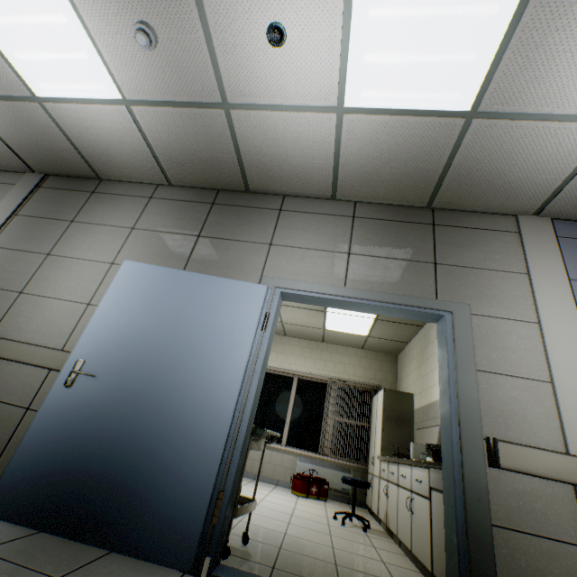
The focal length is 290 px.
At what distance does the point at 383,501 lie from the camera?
4.41 meters

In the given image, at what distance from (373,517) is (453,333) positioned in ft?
14.7

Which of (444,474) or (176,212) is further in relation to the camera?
(176,212)

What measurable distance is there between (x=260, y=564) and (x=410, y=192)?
3.47 metres

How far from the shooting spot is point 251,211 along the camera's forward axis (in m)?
3.28

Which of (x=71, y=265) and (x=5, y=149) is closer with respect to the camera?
(x=71, y=265)

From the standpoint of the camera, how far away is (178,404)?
219cm

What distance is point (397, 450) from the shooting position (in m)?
5.07

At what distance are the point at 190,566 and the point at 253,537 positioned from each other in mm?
1171

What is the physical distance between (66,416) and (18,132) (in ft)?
10.9

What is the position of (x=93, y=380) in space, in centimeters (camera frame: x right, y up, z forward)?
(-153, -73, 227)

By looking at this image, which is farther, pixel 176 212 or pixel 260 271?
pixel 176 212

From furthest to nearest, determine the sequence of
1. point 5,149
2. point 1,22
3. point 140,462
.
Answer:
point 5,149
point 1,22
point 140,462

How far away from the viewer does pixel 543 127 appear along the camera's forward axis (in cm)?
219

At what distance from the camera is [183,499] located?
191cm

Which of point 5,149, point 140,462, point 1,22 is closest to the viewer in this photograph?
point 140,462

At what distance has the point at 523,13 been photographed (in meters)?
1.70

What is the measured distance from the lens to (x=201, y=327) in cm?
248

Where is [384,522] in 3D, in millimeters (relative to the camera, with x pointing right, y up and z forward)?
(1395, -3399, 4191)

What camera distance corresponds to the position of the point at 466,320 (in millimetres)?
2439

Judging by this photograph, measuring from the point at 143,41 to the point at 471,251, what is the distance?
328cm

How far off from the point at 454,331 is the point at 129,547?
108 inches

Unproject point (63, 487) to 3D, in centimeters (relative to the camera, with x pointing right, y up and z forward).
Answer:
(-151, -134, 194)
